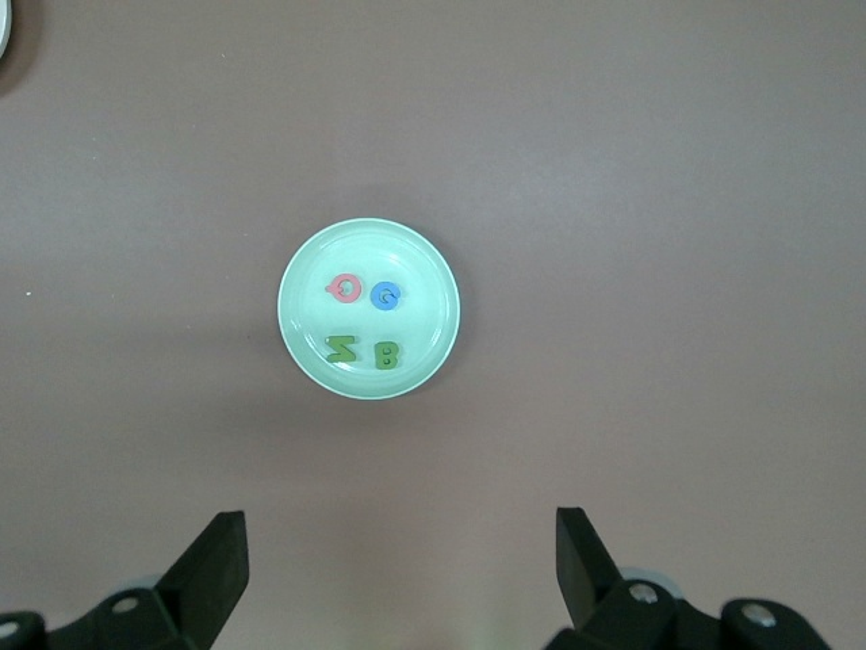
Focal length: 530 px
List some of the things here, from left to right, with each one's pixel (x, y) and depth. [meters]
1. green letter: [341, 354]; 0.594 m
2. mint green plate: [368, 309]; 0.590 m
3. green letter: [386, 354]; 0.594 m

